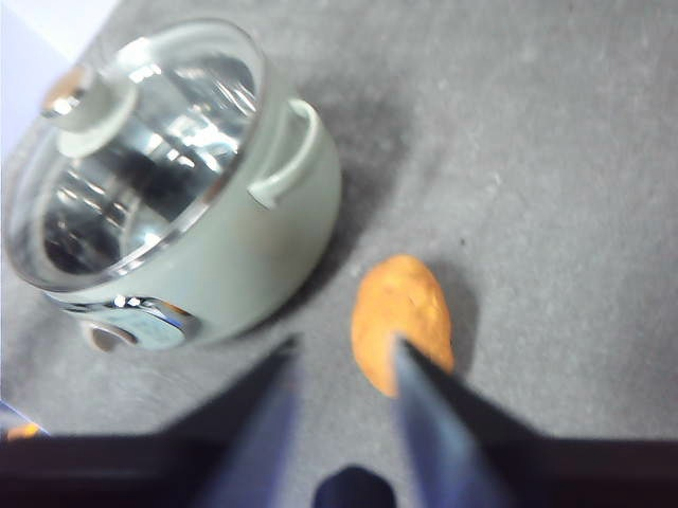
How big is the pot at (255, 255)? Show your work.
Real size ≈ 21.5 cm
Opposite edges: (63, 76), (272, 312)
Apparent size = √((272 - 63)² + (312 - 76)²) = 315 px
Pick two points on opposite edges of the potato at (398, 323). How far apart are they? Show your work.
Real size ≈ 6.5 cm
Opposite edges: (352, 344), (445, 303)
Apparent size = √((445 - 352)² + (344 - 303)²) = 102 px
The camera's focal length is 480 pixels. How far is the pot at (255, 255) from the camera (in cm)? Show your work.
Distance from the camera = focal length · real size / apparent size = 480 · 21.5 / 315 = 32.8 cm
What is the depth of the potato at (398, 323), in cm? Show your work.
Distance from the camera = focal length · real size / apparent size = 480 · 6.5 / 102 = 30.6 cm
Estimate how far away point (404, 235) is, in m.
0.379
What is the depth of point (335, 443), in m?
0.327
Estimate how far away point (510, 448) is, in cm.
6.3
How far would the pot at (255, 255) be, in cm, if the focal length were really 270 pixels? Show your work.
Distance from the camera = focal length · real size / apparent size = 270 · 21.5 / 315 = 18.4 cm
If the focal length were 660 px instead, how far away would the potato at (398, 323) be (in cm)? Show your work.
Distance from the camera = focal length · real size / apparent size = 660 · 6.5 / 102 = 42.1 cm
